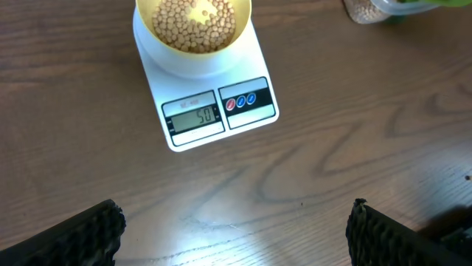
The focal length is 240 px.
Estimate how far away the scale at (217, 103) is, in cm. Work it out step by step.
Real size ≈ 15.0 cm
Edges: (149, 83), (260, 49)
Size in the image = sqrt((260 - 149)^2 + (83 - 49)^2) = 116 px
Depth = focal length * real size / size in the image = 240 * 15.0 / 116 = 31.0 cm
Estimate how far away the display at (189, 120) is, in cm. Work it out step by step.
Real size ≈ 5.1 cm
Edges: (173, 125), (213, 113)
Size in the image = sqrt((213 - 173)^2 + (125 - 113)^2) = 42 px
Depth = focal length * real size / size in the image = 240 * 5.1 / 42 = 29.1 cm
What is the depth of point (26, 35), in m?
0.288
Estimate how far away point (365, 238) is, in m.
0.087
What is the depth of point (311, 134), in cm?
35.1
